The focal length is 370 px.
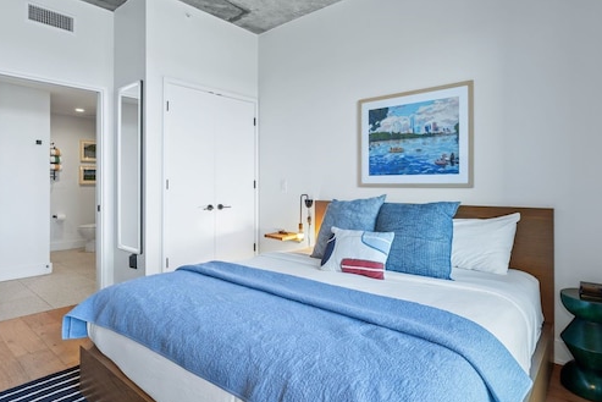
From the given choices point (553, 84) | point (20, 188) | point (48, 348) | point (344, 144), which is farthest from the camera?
point (20, 188)

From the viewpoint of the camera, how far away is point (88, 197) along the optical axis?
7.04 m

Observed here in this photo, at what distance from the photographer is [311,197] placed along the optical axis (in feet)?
12.3

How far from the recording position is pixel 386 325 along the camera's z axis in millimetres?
1315

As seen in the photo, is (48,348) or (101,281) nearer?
(48,348)

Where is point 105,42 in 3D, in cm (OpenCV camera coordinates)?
(-194, -159, 381)

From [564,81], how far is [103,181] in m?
3.96

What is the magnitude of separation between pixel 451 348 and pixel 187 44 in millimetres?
3586

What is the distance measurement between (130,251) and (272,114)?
200 centimetres

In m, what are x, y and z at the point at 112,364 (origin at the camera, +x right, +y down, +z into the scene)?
(-0.87, 0.76, 1.82)

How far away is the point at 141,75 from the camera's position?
11.3 ft

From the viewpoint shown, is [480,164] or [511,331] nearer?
[511,331]

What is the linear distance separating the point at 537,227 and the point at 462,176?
0.61 metres

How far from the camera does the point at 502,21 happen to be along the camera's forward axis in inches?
98.5

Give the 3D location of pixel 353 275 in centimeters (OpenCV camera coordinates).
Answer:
(32, 45, 225)

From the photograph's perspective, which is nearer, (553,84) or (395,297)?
(395,297)

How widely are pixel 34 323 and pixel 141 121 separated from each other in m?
1.93

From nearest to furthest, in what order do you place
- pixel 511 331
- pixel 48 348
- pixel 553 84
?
pixel 511 331
pixel 553 84
pixel 48 348

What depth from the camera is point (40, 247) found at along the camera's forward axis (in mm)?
5164

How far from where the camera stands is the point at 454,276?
219 centimetres

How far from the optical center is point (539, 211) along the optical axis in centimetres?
235

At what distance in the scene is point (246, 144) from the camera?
13.8 ft

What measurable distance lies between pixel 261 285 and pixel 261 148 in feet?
8.64
